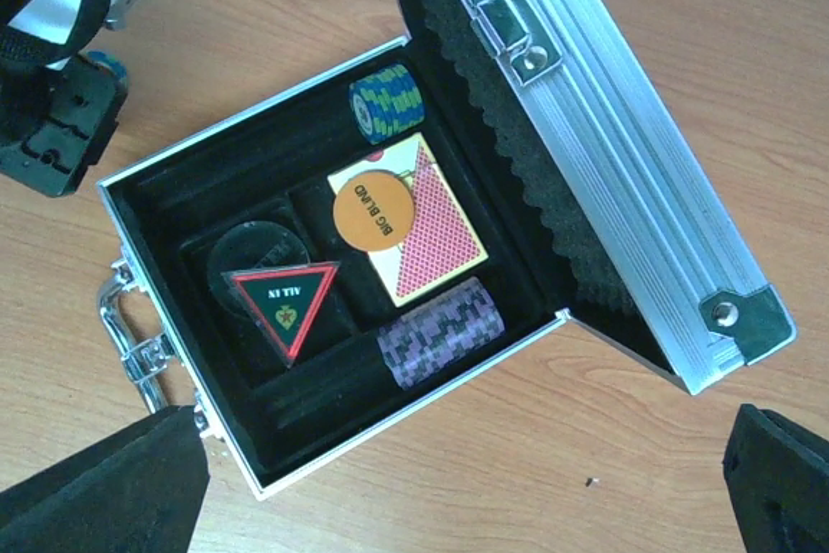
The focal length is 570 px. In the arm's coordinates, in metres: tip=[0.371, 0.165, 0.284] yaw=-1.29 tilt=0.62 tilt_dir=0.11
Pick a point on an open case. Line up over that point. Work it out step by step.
Open case: at (611, 167)
Going straight down, the gripper lands at: (418, 359)
Offset right in the picture ≈ 0.040 m
Offset up in the picture ≈ 0.058 m
Picture right, in the arm's axes = (cos(yaw), sin(yaw)) = (cos(-1.29), sin(-1.29)) = (0.277, -0.961)
Picture up, in the arm's axes = (-sin(yaw), cos(yaw)) = (0.961, 0.277)
Move = offset right × picture right + offset up × picture up = 0.040 × (0.277, -0.961) + 0.058 × (0.961, 0.277) = (0.067, -0.022) m
New position = tip + move = (0.371, 0.165) + (0.067, -0.022) = (0.438, 0.143) m
Length of the move = √(0.067² + (-0.022)²) = 0.071 m
Lined up before moving (within 0.02 m)? 0.071 ≥ 0.02, so no
